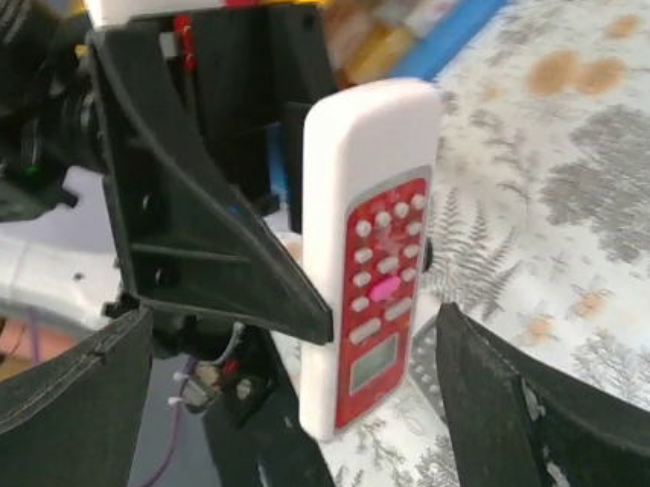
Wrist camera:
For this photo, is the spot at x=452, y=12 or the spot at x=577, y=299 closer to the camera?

The spot at x=577, y=299

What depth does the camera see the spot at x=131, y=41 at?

189 millimeters

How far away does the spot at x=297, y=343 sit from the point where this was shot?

556 millimeters

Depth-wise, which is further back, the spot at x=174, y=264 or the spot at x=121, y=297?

The spot at x=121, y=297

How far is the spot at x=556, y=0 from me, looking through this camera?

480 millimeters

